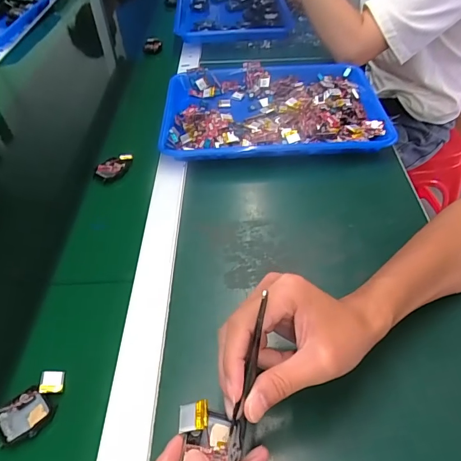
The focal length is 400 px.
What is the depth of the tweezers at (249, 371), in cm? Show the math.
Edges: (265, 290), (236, 428)
True size across the view ≈ 9.6 cm
Size in the image = √((265 − 236)² + (428 − 290)²) = 141 px
Depth = focal length × true size / size in the image = 400 × 9.6 / 141 = 27.2 cm
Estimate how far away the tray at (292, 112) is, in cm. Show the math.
Edges: (157, 140), (395, 128)
True size across the view ≈ 38.3 cm
Size in the image = √((395 − 157)² + (140 − 128)²) = 238 px
Depth = focal length × true size / size in the image = 400 × 38.3 / 238 = 64.4 cm
